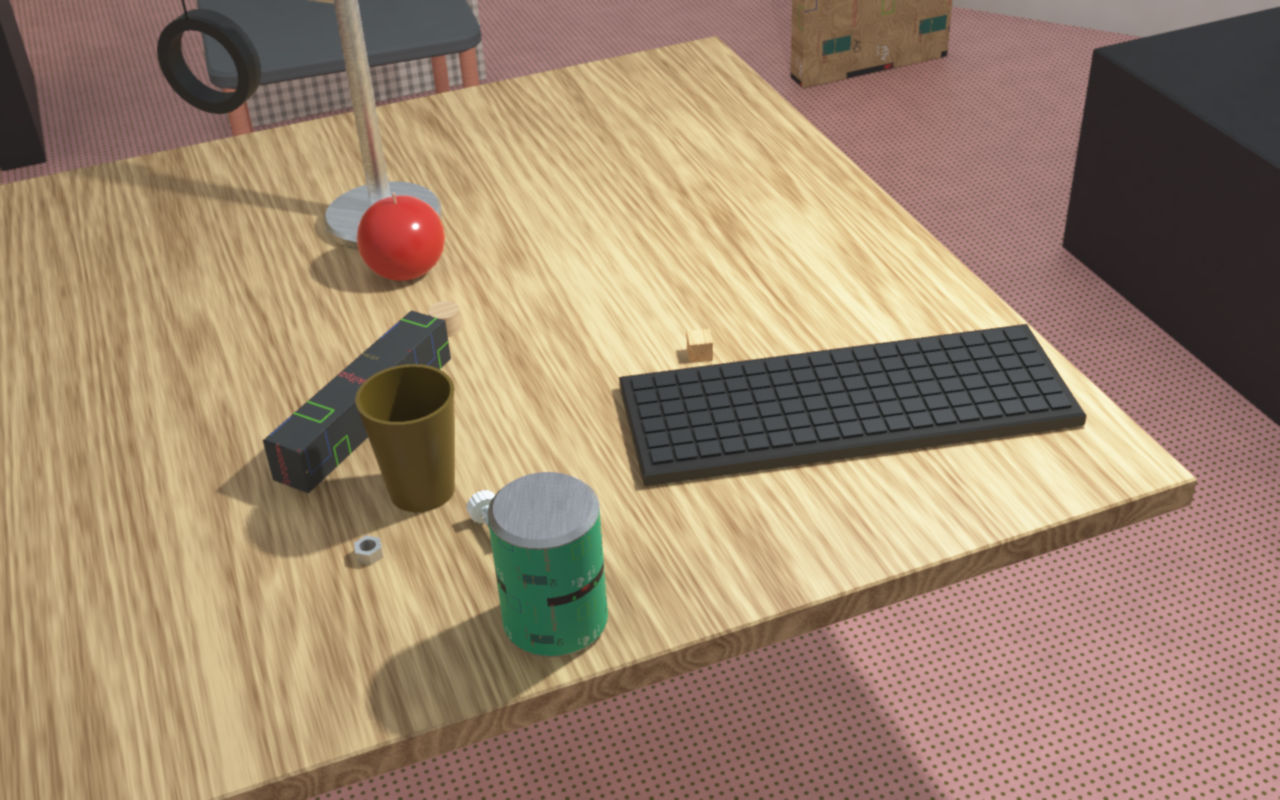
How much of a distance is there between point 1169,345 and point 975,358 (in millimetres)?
1300

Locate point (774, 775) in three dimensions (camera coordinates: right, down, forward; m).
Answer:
(0.160, 0.448, 1.742)

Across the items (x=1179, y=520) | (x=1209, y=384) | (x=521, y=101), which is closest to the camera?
(x=521, y=101)

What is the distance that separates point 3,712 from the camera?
98.3 centimetres

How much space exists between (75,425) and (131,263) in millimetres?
254

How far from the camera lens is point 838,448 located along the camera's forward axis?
1.143m

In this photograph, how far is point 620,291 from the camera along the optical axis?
4.438 ft

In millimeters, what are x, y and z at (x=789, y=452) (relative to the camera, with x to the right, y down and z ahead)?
(117, 41, 1139)

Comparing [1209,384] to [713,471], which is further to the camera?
[1209,384]

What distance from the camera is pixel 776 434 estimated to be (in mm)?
1153

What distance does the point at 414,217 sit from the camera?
4.395 feet

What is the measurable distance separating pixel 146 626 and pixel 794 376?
0.541 meters

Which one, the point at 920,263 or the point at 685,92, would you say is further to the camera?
the point at 685,92

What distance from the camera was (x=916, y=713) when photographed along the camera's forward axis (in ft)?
5.927

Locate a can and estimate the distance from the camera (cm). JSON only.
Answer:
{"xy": [549, 563], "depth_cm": 94.2}

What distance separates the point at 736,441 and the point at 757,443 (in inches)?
0.65

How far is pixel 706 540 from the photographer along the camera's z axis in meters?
1.085

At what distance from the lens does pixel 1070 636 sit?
1.895m
